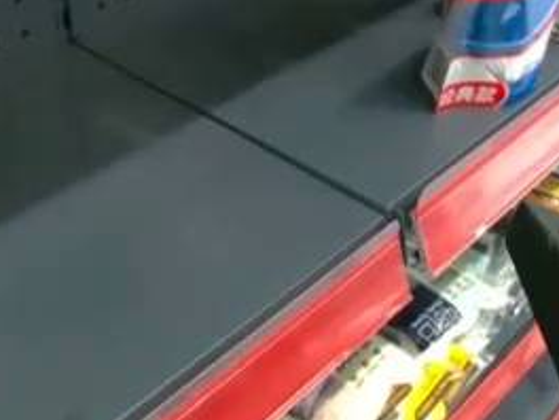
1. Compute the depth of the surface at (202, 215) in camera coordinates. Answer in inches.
Measured from the camera, the surface at (202, 215) is 14.3 inches away.
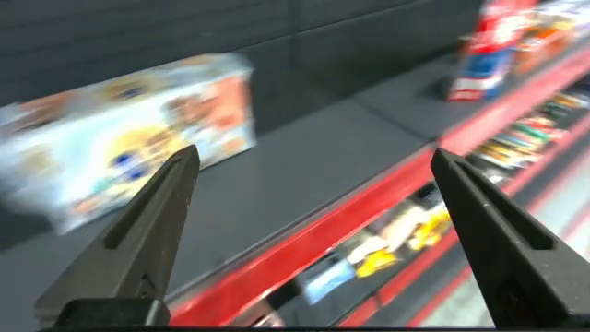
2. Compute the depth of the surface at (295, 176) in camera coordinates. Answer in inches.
Measured from the camera, the surface at (295, 176) is 13.3 inches away.
